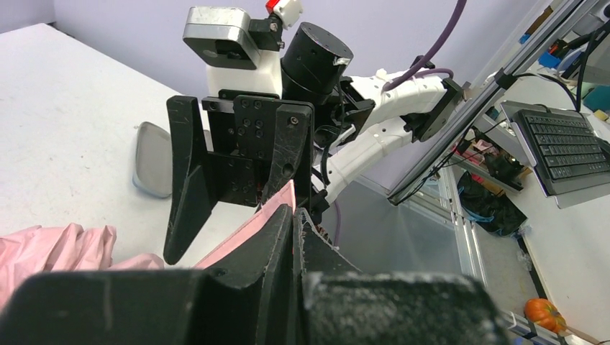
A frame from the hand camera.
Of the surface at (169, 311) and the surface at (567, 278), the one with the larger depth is the surface at (567, 278).
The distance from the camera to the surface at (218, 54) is 20.9 centimeters.
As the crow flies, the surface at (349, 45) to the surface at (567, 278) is 234.3 centimeters.
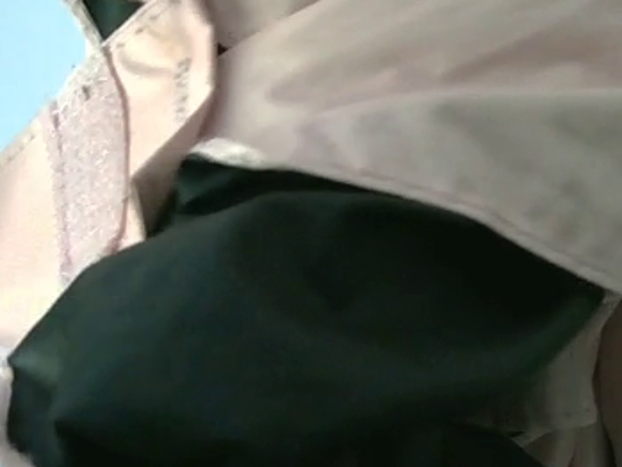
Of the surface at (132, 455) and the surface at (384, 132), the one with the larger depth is the surface at (384, 132).
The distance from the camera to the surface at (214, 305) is 7.6 centimeters.
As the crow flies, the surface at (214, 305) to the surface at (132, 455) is 1.6 centimeters.
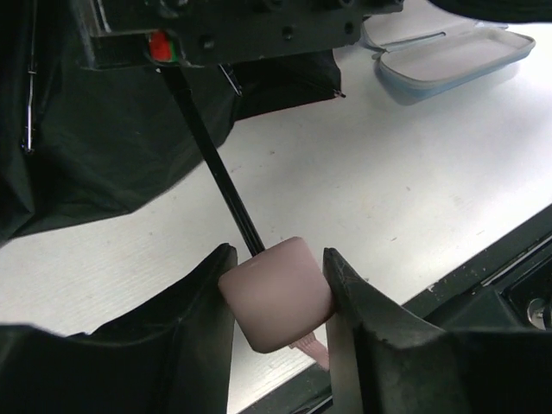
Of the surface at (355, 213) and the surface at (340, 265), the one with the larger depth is the surface at (355, 213).
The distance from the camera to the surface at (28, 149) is 29.2 centimeters.
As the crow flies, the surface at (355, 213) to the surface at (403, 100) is 14.9 centimeters.
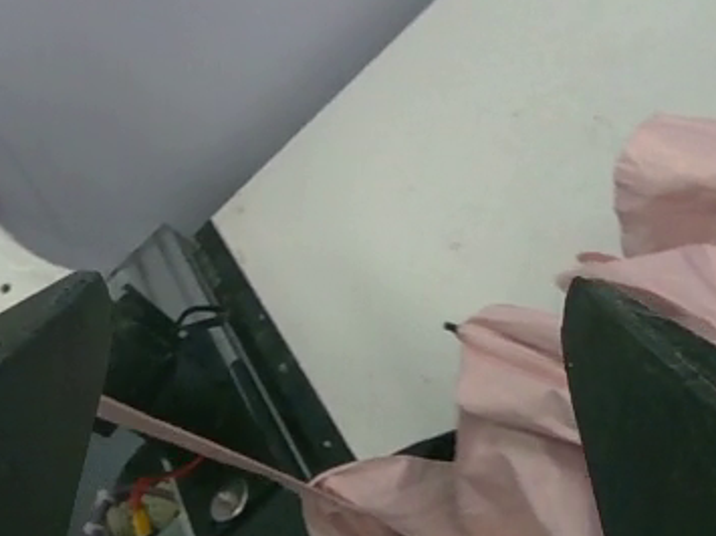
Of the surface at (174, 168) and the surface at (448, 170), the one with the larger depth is the surface at (174, 168).
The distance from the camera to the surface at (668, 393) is 10.4 centimeters.
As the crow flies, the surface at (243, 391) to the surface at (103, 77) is 34.2 centimeters.
